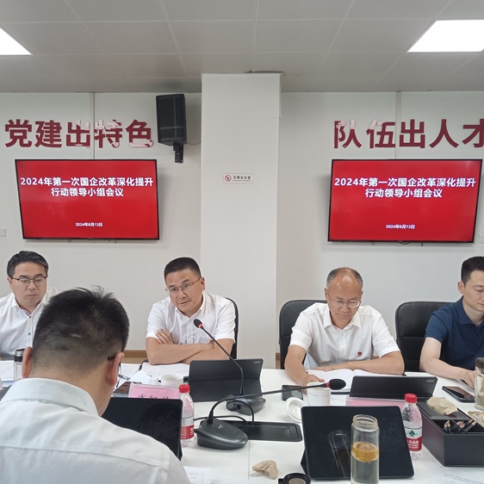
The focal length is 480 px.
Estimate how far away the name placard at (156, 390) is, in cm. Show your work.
Edges: (128, 390), (179, 392)
Actual span ≈ 17.4 cm
Span in the image = √((179 - 128)² + (392 - 390)²) = 51 px
Distance from the camera = focal length · actual span / span in the image = 480 · 17.4 / 51 = 163.8 cm
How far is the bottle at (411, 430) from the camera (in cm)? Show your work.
Edges: (408, 393), (418, 458)
Actual span ≈ 19.2 cm
Span in the image = √((418 - 408)² + (458 - 393)²) = 66 px
Distance from the camera = focal length · actual span / span in the image = 480 · 19.2 / 66 = 139.6 cm
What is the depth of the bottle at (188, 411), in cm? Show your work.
Edges: (186, 383), (188, 446)
Actual span ≈ 19.3 cm
Span in the image = √((188 - 186)² + (446 - 383)²) = 63 px
Distance from the camera = focal length · actual span / span in the image = 480 · 19.3 / 63 = 147.0 cm
